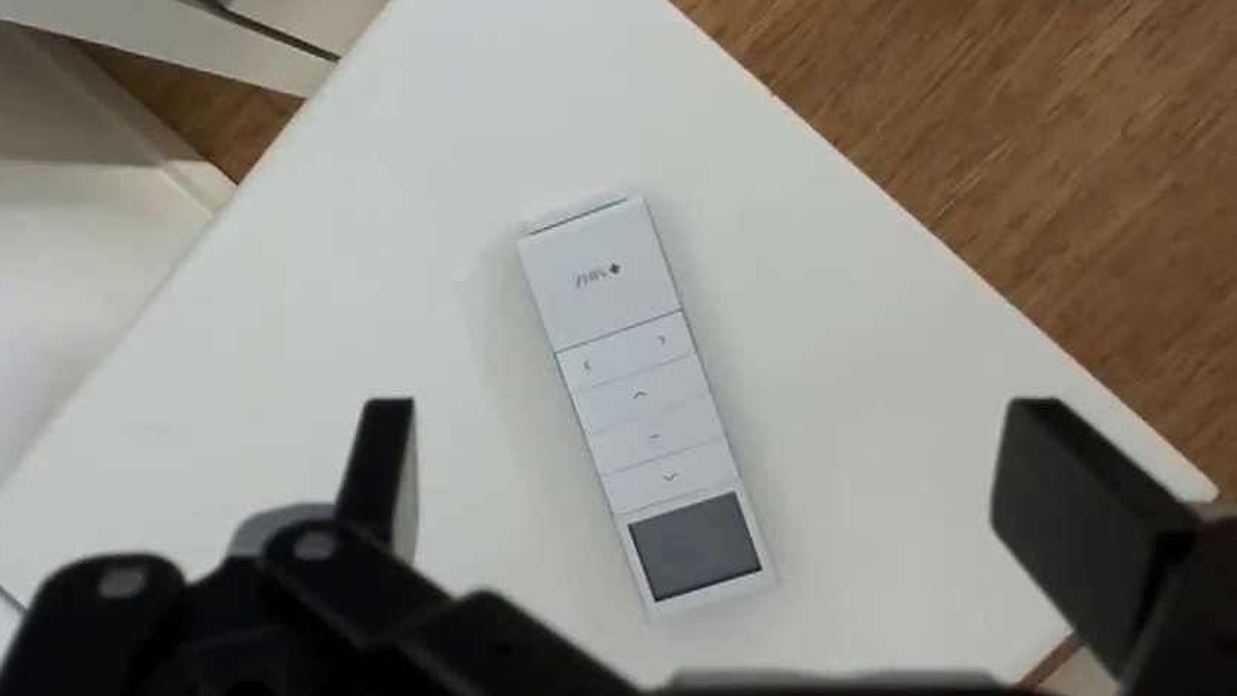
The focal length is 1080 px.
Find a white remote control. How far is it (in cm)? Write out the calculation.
Pixel: (597, 274)
Edges: (577, 214), (711, 600)
Apparent size = √((711 − 577)² + (600 − 214)²) = 409 px
Physical size ≈ 12.8 cm
Distance from the camera = focal length × physical size ÷ apparent size = 1080 × 12.8 ÷ 409 = 33.8 cm
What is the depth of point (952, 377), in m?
0.33
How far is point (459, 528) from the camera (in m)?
0.36
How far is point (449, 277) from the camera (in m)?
0.35
